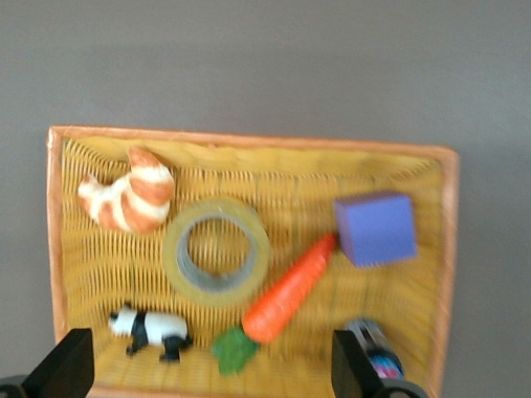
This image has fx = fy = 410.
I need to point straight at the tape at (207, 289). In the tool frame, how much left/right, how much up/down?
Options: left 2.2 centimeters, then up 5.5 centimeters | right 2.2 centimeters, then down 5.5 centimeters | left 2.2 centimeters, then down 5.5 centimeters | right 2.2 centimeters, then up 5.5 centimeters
left 2.2 centimeters, then down 5.5 centimeters

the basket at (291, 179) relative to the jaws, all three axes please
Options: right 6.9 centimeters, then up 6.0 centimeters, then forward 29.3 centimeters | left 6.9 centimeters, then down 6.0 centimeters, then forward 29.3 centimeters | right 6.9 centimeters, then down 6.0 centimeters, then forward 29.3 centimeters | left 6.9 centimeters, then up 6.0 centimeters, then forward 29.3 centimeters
right 6.9 centimeters, then up 6.0 centimeters, then forward 29.3 centimeters

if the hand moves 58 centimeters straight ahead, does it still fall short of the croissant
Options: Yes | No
No

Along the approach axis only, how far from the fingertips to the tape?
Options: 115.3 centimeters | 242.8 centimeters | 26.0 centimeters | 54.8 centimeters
26.0 centimeters

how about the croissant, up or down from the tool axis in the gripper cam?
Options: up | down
up

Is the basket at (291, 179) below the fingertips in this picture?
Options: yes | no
no

